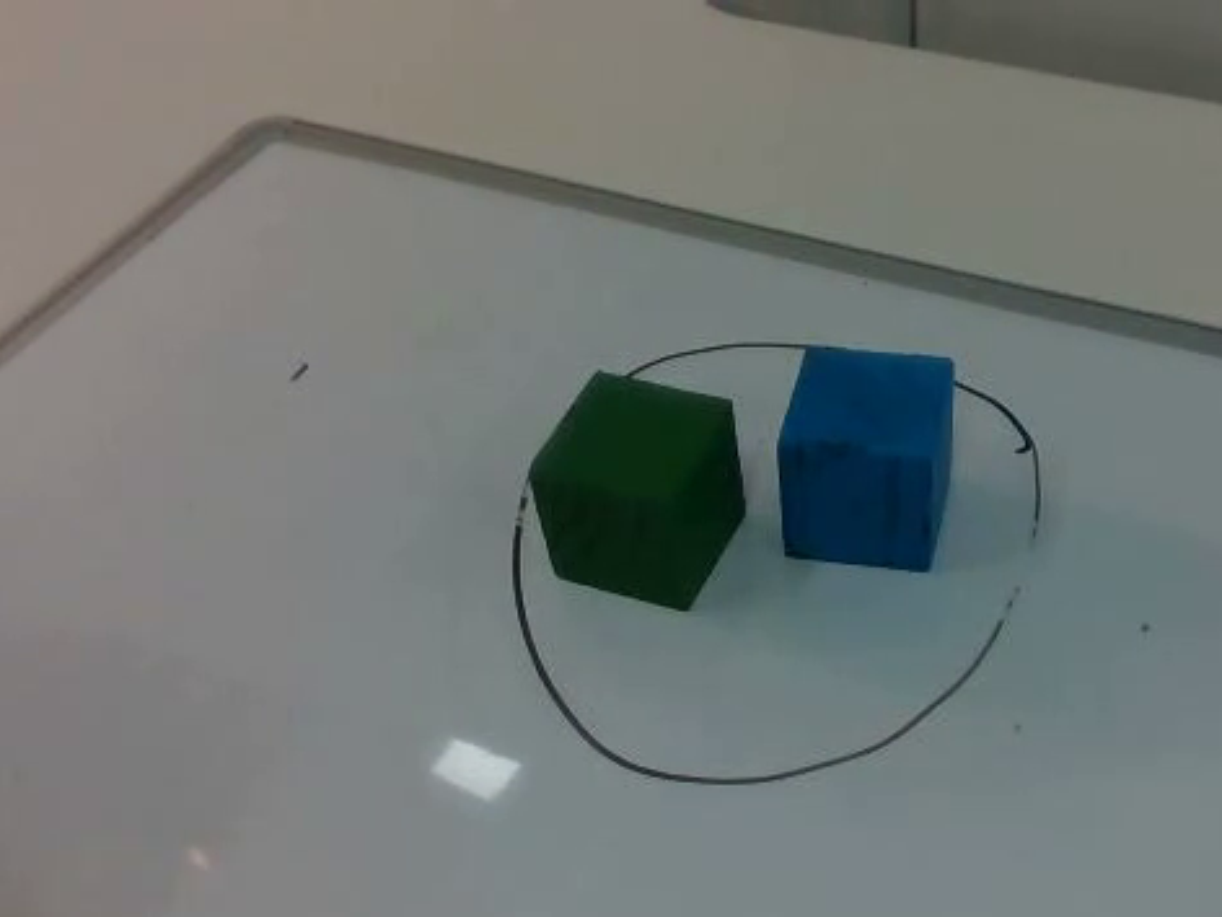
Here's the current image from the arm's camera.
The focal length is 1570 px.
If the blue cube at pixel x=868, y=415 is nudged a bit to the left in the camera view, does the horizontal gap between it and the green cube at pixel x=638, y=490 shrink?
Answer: yes
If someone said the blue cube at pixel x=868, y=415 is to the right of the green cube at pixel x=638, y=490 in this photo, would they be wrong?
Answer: no
